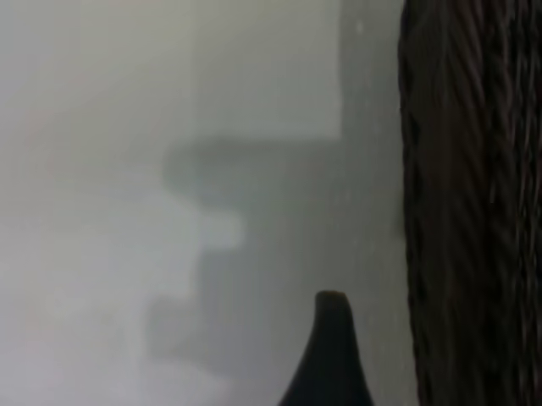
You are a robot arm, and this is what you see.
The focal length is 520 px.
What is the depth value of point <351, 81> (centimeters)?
25.1
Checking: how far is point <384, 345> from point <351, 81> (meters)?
0.128
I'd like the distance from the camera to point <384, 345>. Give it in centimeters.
24.9
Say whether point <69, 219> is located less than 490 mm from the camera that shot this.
Yes
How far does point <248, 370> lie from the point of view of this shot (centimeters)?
24.7
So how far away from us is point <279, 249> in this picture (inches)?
9.8
